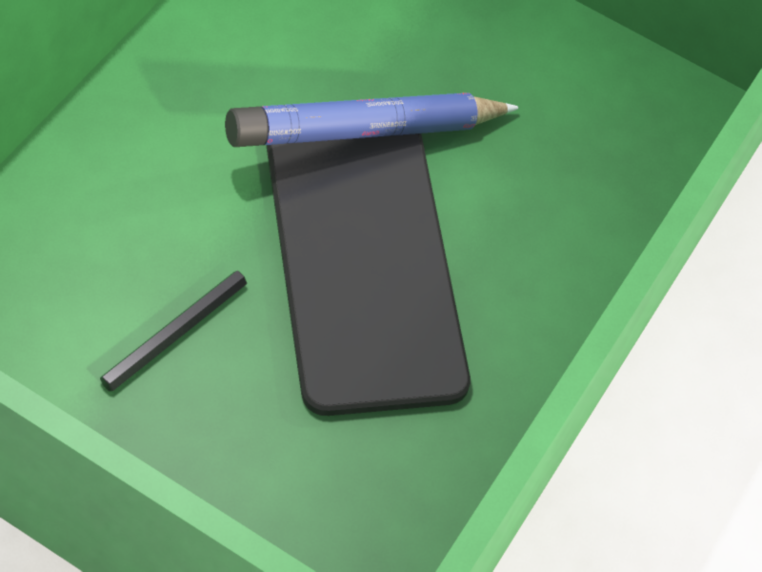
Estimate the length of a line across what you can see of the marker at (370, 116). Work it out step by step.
Real size ≈ 1.7 cm
Edges: (370, 99), (372, 136)
Size in the image = √((372 − 370)² + (136 − 99)²) = 37 px
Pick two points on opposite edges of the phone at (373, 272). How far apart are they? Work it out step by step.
Real size ≈ 7.5 cm
Edges: (285, 285), (447, 262)
Size in the image = √((447 − 285)² + (285 − 262)²) = 164 px
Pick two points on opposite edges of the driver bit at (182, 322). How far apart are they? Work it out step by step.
Real size ≈ 8.1 cm
Edges: (103, 386), (243, 275)
Size in the image = √((243 − 103)² + (386 − 275)²) = 179 px
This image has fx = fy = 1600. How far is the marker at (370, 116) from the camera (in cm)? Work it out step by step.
Depth = focal length × real size / size in the image = 1600 × 1.7 / 37 = 73.5 cm
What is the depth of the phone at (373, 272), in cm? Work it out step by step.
Depth = focal length × real size / size in the image = 1600 × 7.5 / 164 = 73.2 cm
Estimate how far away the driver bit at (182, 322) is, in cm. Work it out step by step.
Depth = focal length × real size / size in the image = 1600 × 8.1 / 179 = 72.4 cm
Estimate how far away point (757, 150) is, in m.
0.80
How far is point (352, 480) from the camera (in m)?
0.68
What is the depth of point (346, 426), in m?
0.69
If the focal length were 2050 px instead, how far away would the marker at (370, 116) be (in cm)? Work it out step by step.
Depth = focal length × real size / size in the image = 2050 × 1.7 / 37 = 94.2 cm
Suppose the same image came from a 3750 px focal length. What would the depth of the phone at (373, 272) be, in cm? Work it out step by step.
Depth = focal length × real size / size in the image = 3750 × 7.5 / 164 = 171.5 cm
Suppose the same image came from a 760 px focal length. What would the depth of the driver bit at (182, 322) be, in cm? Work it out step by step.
Depth = focal length × real size / size in the image = 760 × 8.1 / 179 = 34.4 cm
